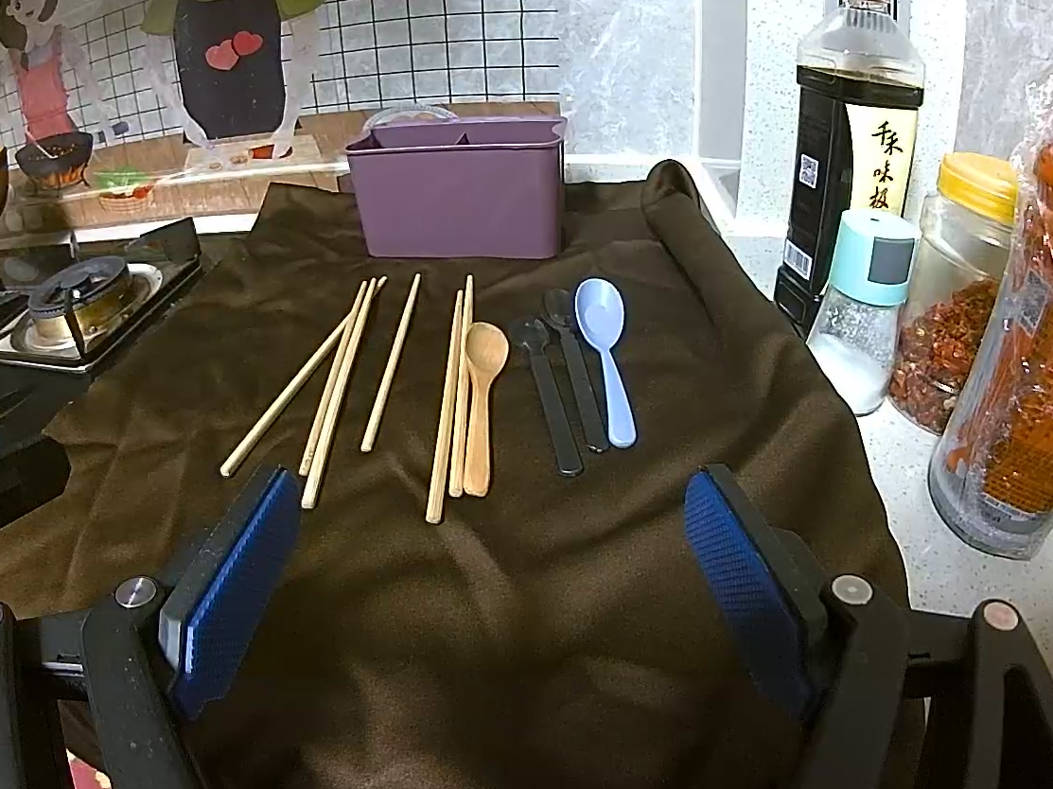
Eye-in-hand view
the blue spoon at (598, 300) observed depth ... 41 cm
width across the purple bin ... 18 cm
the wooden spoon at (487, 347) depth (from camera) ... 38 cm
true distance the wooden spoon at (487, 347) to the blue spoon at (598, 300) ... 9 cm
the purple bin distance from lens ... 48 cm
